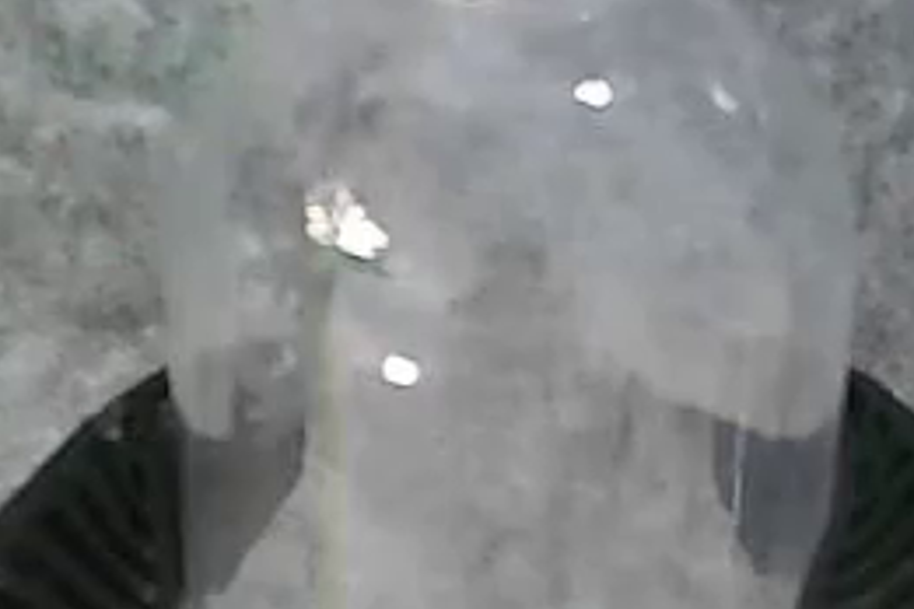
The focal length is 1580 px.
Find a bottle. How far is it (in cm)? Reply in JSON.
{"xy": [506, 222], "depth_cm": 11.2}
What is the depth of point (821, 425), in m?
0.121
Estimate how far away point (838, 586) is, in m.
0.103
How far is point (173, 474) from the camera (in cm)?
11.3
